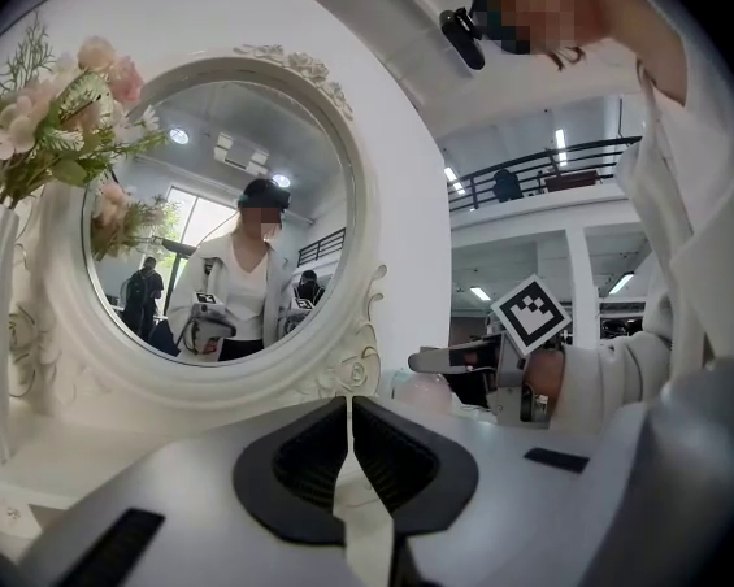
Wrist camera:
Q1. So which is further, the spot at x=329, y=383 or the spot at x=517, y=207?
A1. the spot at x=517, y=207

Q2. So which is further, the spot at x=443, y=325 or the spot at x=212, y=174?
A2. the spot at x=443, y=325

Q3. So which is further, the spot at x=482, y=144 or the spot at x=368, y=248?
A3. the spot at x=482, y=144

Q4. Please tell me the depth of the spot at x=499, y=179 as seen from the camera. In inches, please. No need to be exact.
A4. ~111 inches

